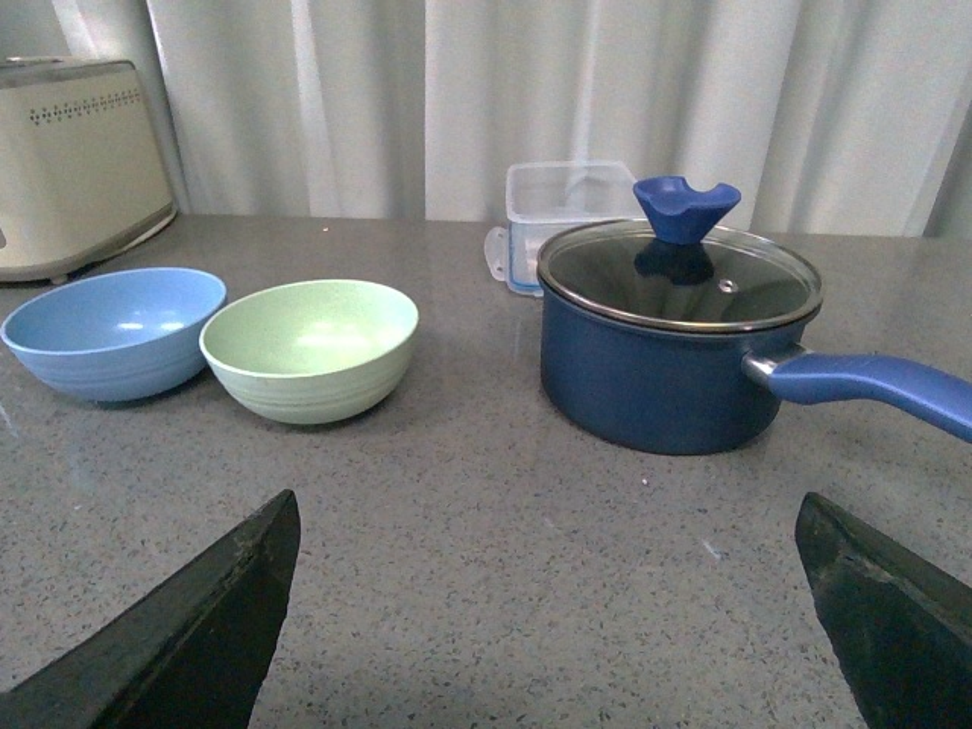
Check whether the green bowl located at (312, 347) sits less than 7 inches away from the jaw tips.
No.

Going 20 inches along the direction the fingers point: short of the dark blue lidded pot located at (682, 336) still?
No.

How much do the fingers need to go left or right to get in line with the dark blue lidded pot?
4 inches to the right.

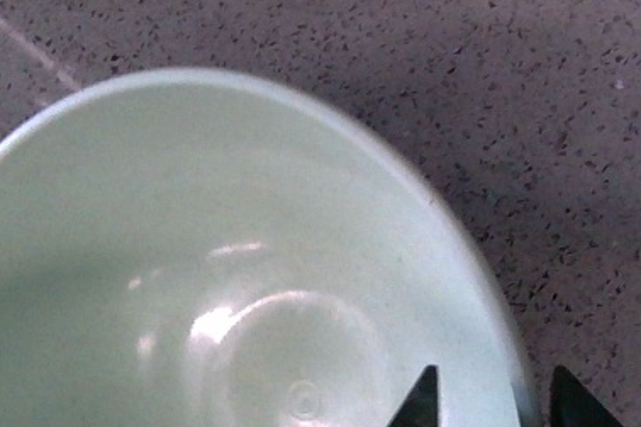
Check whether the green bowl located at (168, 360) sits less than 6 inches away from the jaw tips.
Yes.

